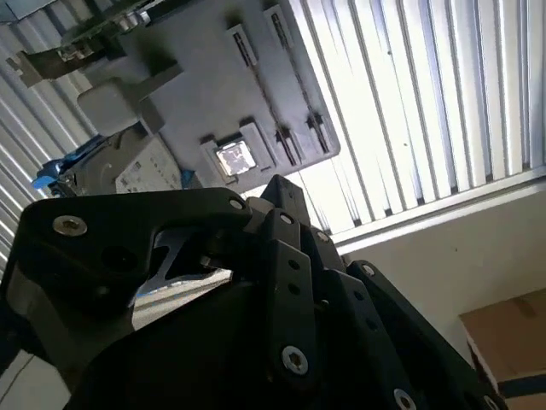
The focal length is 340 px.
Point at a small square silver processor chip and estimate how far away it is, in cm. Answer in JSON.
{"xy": [234, 155], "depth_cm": 35.6}
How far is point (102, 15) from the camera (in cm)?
30.6
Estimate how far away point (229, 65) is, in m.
0.320
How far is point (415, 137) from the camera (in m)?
0.364
